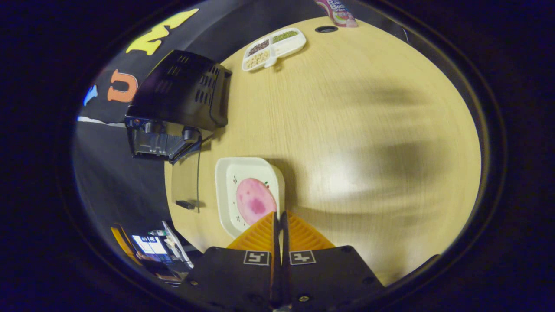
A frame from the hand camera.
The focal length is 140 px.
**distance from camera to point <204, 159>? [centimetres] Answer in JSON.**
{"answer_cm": 29.8}

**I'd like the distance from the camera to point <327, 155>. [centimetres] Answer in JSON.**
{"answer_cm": 14.2}

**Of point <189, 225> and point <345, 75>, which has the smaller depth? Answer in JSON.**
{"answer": "point <345, 75>"}

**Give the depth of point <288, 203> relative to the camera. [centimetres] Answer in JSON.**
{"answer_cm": 16.4}

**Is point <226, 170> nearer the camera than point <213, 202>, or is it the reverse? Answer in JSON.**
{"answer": "point <226, 170>"}

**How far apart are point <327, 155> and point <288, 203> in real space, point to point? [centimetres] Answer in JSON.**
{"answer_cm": 7.9}

